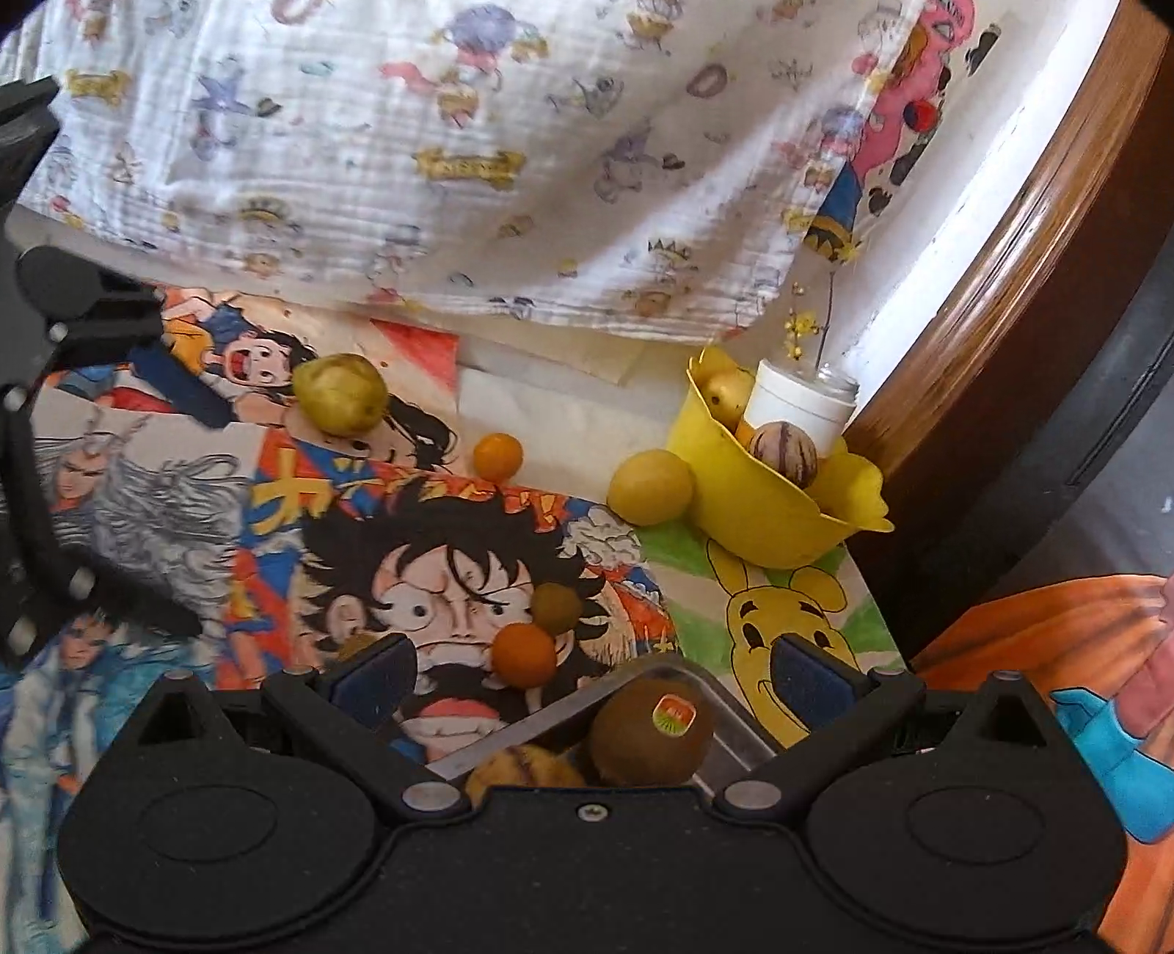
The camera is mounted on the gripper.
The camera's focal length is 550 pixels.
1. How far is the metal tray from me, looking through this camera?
About 28.4 cm.
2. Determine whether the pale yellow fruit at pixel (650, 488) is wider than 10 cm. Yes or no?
No.
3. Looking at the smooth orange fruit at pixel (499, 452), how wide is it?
About 3.3 cm.
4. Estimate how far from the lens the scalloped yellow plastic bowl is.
About 38.2 cm.
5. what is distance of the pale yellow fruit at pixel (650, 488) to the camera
About 38.2 cm.
